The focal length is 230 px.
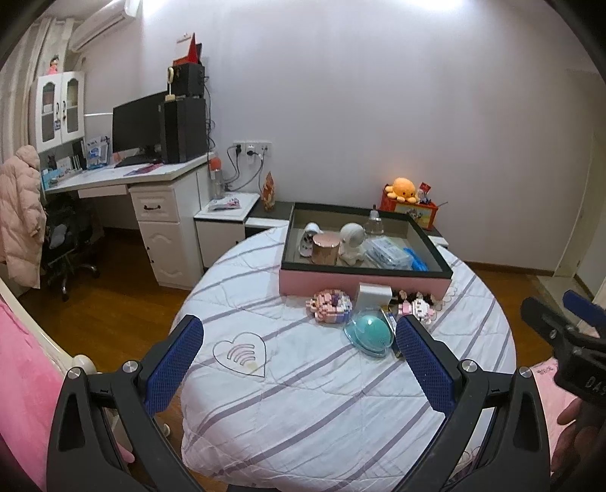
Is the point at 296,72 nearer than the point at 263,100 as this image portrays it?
Yes

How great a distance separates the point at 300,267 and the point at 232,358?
153 millimetres

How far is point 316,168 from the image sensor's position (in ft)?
4.591

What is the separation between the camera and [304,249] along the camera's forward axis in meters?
0.439

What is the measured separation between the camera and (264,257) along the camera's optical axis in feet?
1.403

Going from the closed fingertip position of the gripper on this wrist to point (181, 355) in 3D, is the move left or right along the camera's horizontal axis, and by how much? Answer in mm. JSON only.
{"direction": "left", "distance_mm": 49}

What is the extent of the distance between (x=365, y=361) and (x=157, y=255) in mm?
1295

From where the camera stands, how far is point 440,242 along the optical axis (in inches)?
46.17

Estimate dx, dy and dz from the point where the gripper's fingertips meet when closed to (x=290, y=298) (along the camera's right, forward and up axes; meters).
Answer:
(-0.010, 0.212, -0.038)

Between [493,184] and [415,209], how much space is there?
85.3 cm

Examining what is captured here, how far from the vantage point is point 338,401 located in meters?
0.207

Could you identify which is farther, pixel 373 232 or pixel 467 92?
pixel 467 92

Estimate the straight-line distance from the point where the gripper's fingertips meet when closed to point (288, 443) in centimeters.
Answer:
15.5

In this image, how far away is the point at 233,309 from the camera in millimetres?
313

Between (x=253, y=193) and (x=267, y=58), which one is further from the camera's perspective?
(x=253, y=193)

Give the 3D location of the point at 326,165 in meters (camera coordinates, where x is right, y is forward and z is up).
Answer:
(0.182, 1.384, 0.522)

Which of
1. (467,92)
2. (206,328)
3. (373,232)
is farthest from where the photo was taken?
(467,92)

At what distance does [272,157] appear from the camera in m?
1.382

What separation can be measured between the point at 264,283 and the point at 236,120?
4.221 feet

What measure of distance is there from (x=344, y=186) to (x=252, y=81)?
2.942 ft

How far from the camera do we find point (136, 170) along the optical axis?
1.023m

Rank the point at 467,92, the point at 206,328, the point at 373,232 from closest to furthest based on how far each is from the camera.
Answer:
the point at 206,328 < the point at 373,232 < the point at 467,92

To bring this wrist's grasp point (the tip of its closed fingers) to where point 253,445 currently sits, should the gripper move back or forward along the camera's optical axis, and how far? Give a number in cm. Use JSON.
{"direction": "forward", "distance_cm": 3.1}

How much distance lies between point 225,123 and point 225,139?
105mm

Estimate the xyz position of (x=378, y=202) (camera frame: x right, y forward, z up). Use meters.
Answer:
(0.542, 1.474, 0.312)

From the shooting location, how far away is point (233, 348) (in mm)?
258

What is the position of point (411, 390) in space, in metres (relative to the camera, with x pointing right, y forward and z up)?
(0.133, 0.211, -0.165)
